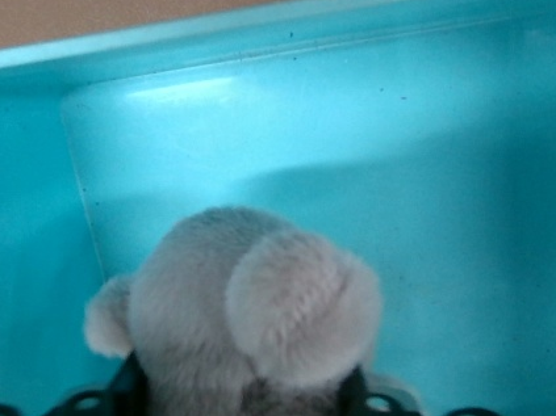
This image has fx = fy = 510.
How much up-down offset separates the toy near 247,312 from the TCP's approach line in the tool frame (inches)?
up: 1.4
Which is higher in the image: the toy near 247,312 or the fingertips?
the toy near 247,312
